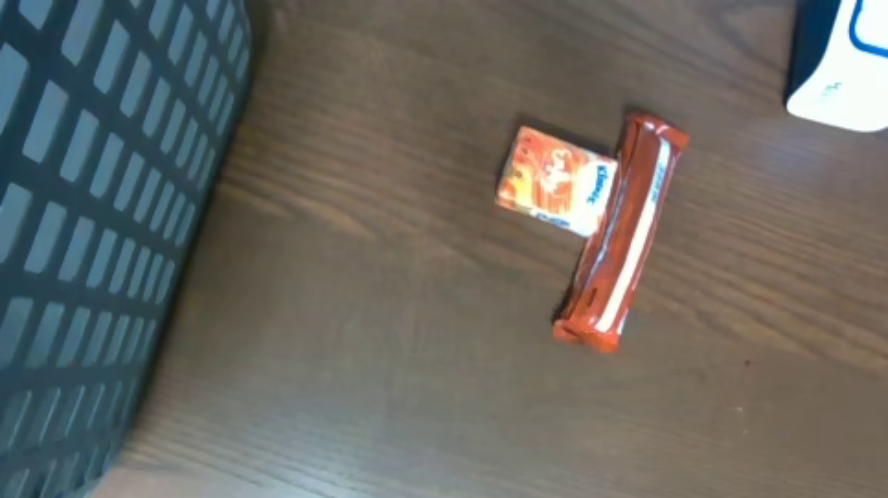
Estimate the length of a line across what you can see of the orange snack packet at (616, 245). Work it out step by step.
Physical size ≈ 17.6 cm
Endpoints: (583, 342), (660, 120)
Apparent size = √((660 - 583)² + (342 - 120)²) = 235 px
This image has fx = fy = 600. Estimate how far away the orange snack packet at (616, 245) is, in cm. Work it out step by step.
Distance = focal length × physical size / apparent size = 600 × 17.6 / 235 = 44.9 cm
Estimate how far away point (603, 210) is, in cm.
42.7
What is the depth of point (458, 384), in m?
0.426
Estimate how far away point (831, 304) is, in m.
0.468
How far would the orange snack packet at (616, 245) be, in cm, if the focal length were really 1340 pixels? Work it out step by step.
Distance = focal length × physical size / apparent size = 1340 × 17.6 / 235 = 100.4 cm
